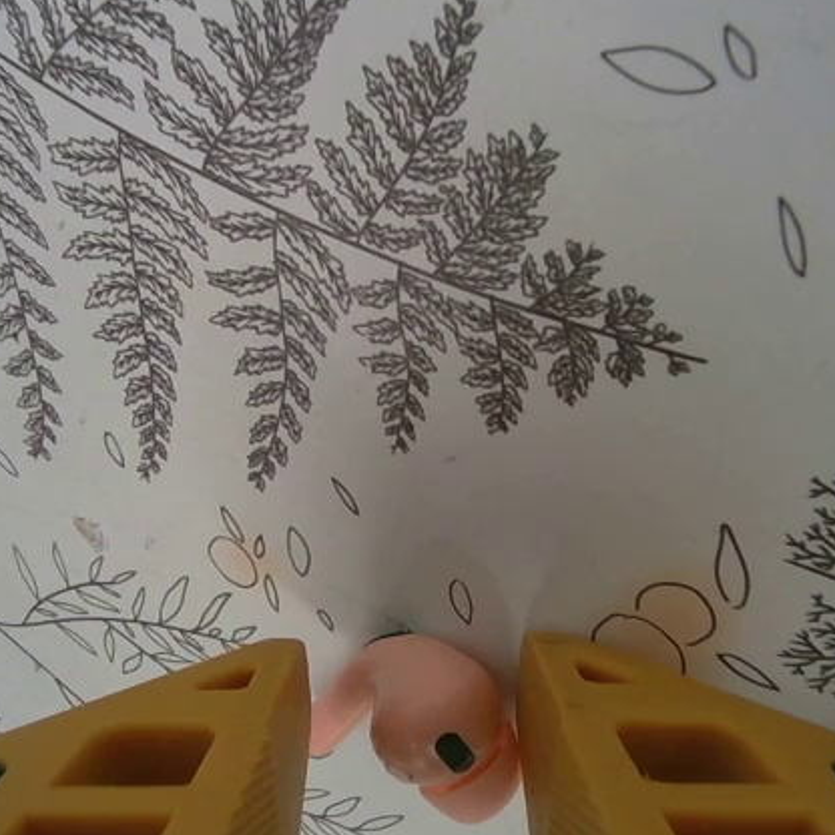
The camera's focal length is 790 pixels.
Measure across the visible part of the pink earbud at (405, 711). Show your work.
Physical size ≈ 2.4 cm
Endpoints: (336, 680), (517, 761)
Size in pixels = √((517 - 336)² + (761 - 680)²) = 198 px
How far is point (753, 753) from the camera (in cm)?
6.6
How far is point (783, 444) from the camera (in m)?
0.07
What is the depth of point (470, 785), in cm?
9.0
